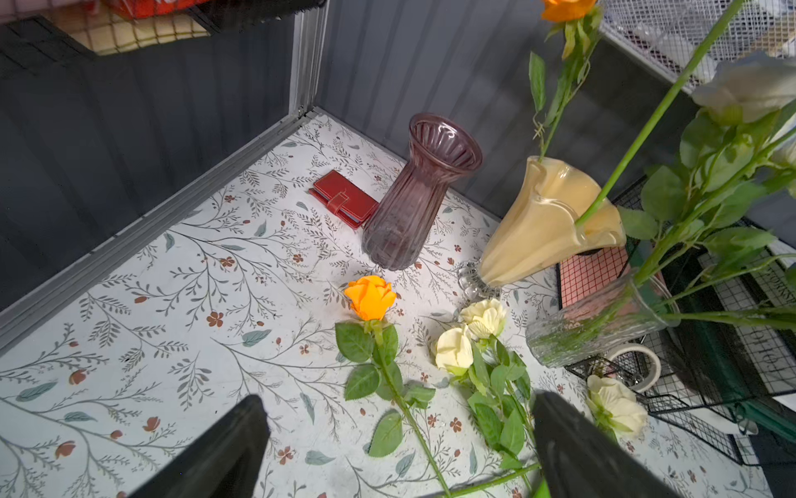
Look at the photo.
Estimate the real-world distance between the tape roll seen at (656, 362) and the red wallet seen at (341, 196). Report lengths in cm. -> 59.7
